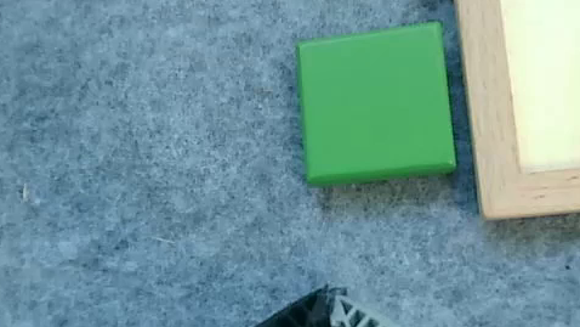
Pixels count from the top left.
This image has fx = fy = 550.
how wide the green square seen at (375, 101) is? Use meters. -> 0.033 meters
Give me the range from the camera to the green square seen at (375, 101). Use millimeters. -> 124 millimeters
